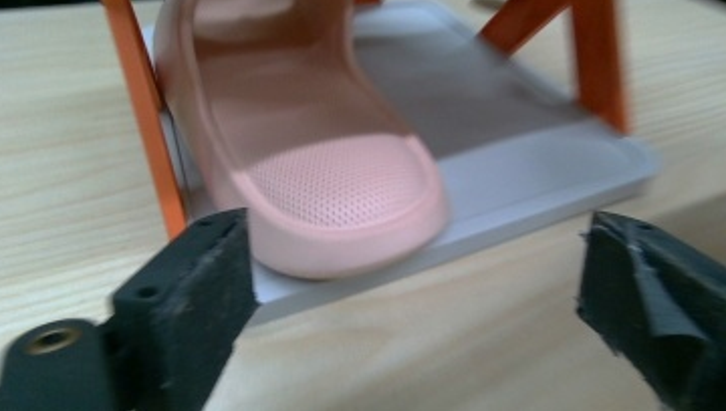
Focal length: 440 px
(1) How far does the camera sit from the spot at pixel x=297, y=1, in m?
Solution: 0.286 m
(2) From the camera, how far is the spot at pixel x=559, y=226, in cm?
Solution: 20.8 cm
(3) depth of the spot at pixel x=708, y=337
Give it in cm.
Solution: 6.4 cm
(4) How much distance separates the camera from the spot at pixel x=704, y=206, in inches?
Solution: 8.8 in
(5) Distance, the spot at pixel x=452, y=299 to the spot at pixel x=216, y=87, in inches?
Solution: 5.7 in
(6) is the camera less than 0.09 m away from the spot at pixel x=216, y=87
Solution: no
